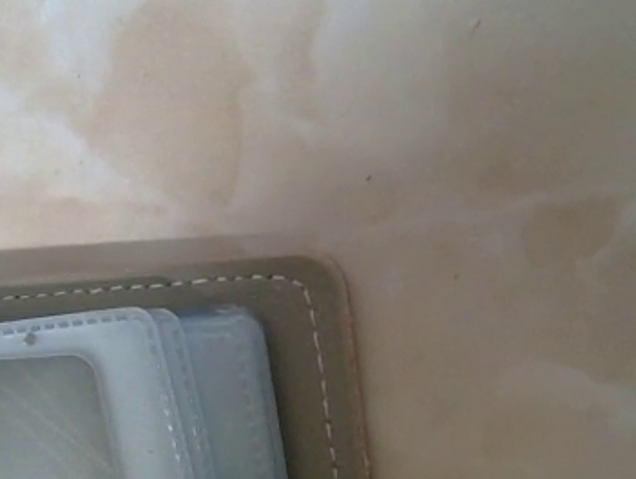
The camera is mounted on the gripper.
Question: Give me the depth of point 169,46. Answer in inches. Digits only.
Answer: 3.5

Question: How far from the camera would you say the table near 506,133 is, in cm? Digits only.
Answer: 7.9

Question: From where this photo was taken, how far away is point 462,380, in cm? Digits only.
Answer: 8.4

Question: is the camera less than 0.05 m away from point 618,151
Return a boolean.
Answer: false

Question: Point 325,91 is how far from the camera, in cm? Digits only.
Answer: 8.4

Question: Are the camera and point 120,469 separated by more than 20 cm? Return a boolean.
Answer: false

